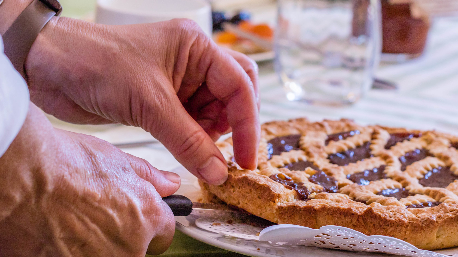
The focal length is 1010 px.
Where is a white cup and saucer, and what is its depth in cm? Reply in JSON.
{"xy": [151, 8], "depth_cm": 78.2}
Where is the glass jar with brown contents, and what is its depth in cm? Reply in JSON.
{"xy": [399, 0], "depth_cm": 93.3}
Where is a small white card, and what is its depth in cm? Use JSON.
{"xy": [446, 0], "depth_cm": 97.1}
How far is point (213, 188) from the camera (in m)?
0.630
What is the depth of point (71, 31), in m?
0.676
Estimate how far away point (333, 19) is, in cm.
89.6
